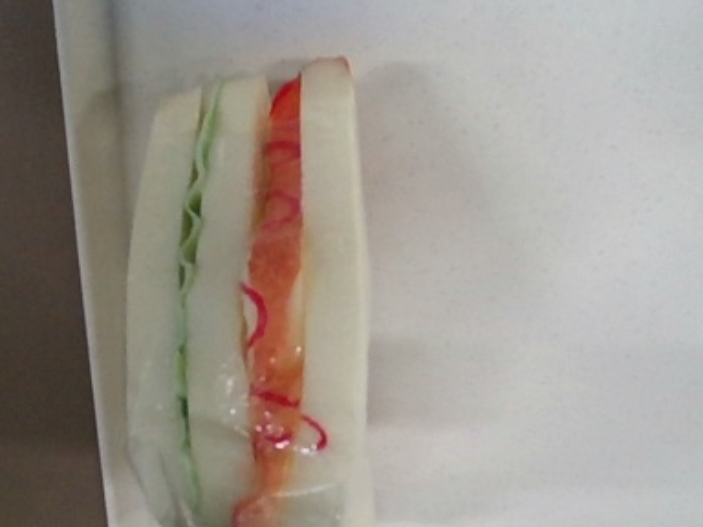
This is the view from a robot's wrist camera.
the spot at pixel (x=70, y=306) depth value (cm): 22.1
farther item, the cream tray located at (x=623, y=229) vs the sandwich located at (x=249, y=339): cream tray
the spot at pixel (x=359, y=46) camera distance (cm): 18.6
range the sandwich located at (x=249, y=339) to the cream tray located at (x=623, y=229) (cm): 12.5
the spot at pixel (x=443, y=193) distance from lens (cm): 20.0
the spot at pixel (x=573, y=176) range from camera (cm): 19.7
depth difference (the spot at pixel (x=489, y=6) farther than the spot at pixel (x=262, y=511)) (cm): 6.6
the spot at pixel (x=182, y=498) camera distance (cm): 11.7
